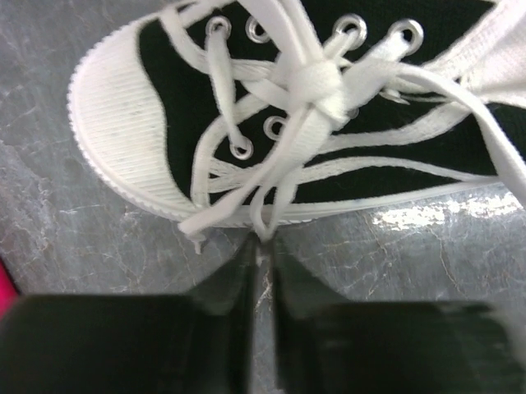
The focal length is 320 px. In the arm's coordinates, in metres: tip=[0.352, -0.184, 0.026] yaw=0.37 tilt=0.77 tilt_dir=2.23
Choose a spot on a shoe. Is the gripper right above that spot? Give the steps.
Shoe: pixel (306, 130)
Going straight down, the gripper lands at: (272, 230)
Gap right in the picture ≈ 0.027 m
Gap up in the picture ≈ 0.045 m
Picture right, in the arm's axes = (cos(yaw), sin(yaw)) = (cos(0.37), sin(0.37)) = (0.932, 0.362)
Picture up, in the arm's axes = (-sin(yaw), cos(yaw)) = (-0.362, 0.932)
Move = gap right × picture right + gap up × picture up = 0.027 × (0.932, 0.362) + 0.045 × (-0.362, 0.932) = (0.009, 0.052) m
New position = tip + move = (0.352, -0.184) + (0.009, 0.052) = (0.361, -0.132) m
Length of the move = √(0.009² + 0.052²) = 0.053 m
Lined up (within 0.02 m)? 0.053 ≥ 0.02, so no
